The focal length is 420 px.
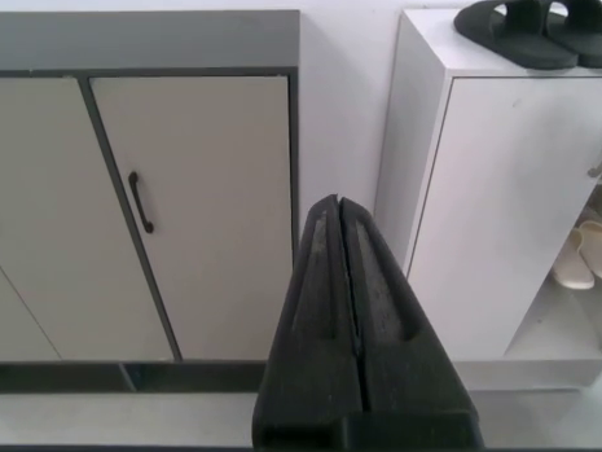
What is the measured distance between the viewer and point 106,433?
92.9 centimetres

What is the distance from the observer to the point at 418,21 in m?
0.659

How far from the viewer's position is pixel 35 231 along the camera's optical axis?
667 millimetres

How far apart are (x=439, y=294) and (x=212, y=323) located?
0.424m

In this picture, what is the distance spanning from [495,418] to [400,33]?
0.842 m

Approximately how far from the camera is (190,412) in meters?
0.960

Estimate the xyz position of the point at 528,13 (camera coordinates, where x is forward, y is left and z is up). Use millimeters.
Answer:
(546, -291, 272)

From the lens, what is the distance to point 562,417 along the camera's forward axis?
0.962 meters

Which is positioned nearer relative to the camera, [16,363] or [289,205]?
[289,205]

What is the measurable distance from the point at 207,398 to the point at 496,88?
859 millimetres

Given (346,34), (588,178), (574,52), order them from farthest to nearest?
1. (346,34)
2. (588,178)
3. (574,52)

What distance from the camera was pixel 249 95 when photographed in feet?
1.704

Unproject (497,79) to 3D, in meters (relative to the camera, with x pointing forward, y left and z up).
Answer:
(0.512, -0.235, 0.175)

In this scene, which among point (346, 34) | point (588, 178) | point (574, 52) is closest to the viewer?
point (574, 52)

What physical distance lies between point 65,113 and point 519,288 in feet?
2.519

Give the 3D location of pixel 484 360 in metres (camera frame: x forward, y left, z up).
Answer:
(0.926, -0.399, -0.294)

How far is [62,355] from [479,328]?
85.1cm

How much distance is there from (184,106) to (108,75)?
94mm

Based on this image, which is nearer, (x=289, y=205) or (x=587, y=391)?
(x=289, y=205)

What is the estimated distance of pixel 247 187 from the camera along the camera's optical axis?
0.606 meters

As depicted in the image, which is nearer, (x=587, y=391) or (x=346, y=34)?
(x=346, y=34)

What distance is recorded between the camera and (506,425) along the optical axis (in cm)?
95.0

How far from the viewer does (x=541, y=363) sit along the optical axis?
3.347ft
